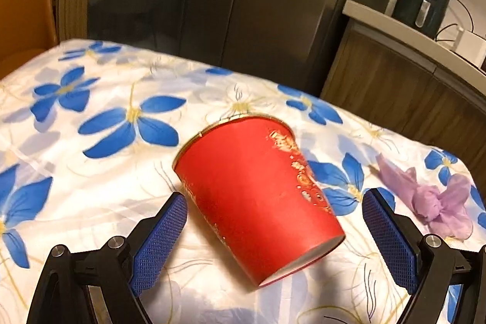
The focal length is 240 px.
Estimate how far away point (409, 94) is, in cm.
63.8
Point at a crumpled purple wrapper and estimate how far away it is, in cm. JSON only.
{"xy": [439, 198], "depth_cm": 19.7}
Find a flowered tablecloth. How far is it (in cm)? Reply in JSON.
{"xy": [85, 156], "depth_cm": 13.7}
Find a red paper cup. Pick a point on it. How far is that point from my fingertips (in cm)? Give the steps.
Where the fingertips would meet: at (274, 192), depth ≈ 13.1 cm
Red paper cup: at (258, 194), depth ≈ 10.1 cm
Ahead = object depth - fingertip depth = 10.1 - 13.1 = -3.0 cm
Right of the fingertips ≈ -0.7 cm
Down from the fingertips ≈ -0.7 cm
Total distance = √(ahead² + right² + down²) = √((-3.0)² + (-0.7)² + (-0.7)²) = 3.2 cm
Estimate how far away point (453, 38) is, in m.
0.789
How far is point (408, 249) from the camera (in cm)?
6.6
